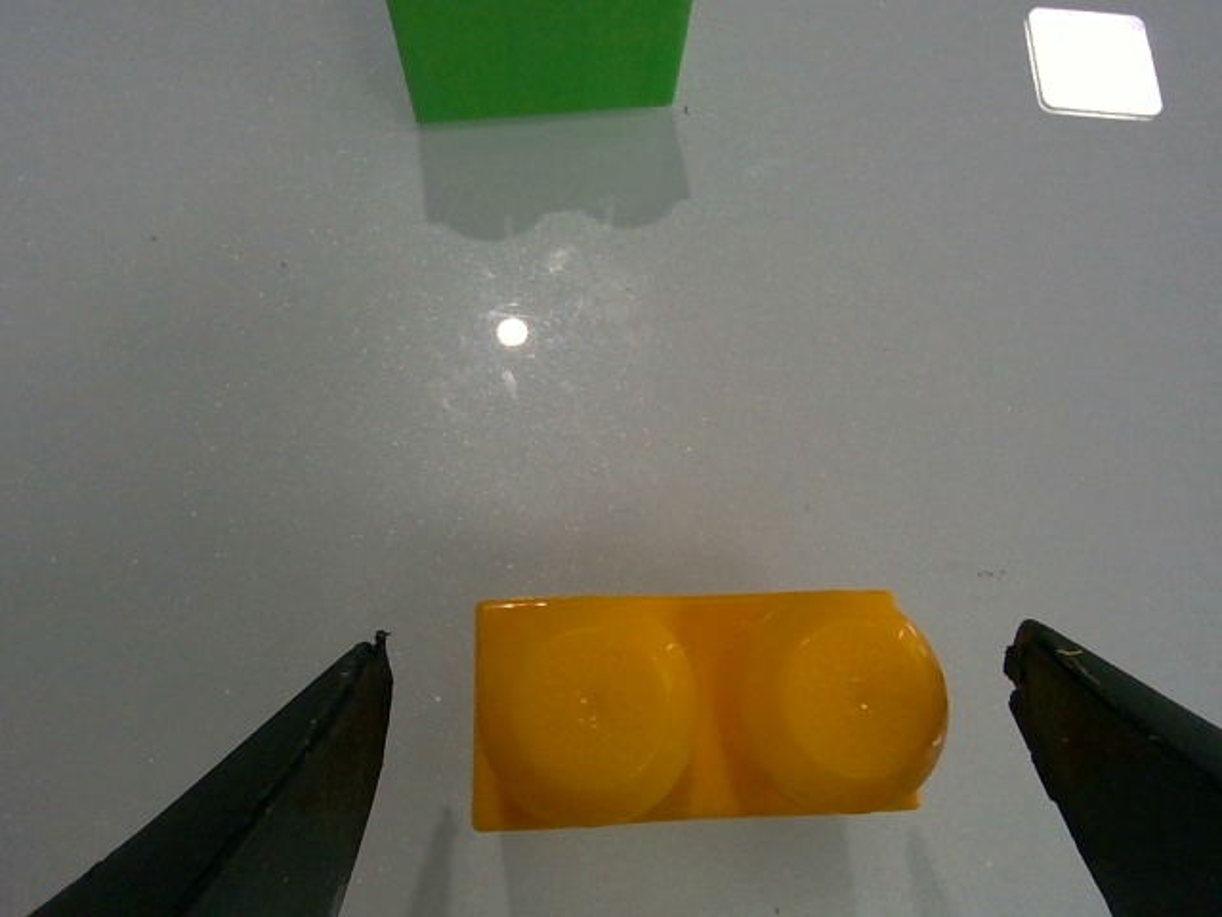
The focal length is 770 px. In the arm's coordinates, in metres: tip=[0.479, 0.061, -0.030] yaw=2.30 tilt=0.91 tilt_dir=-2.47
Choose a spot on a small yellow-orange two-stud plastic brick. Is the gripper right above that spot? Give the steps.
Small yellow-orange two-stud plastic brick: at (707, 713)
Going straight down, the gripper lands at: (678, 629)
Gap right in the image ≈ 0.003 m
Gap up in the image ≈ -0.011 m
Image right, in the arm's axes = (cos(yaw), sin(yaw)) = (cos(2.30), sin(2.30)) = (-0.666, 0.746)
Image up, in the arm's axes = (-sin(yaw), cos(yaw)) = (-0.746, -0.666)
Move = gap right × image right + gap up × image up = 0.003 × (-0.666, 0.746) + (-0.011) × (-0.746, -0.666) = (0.006, 0.010) m
Target = tip + move = (0.479, 0.061) + (0.006, 0.010) = (0.485, 0.071) m
Length of the move = √(0.006² + 0.010²) = 0.012 m
Lined up (within 0.02 m)? 0.012 < 0.02, so yes
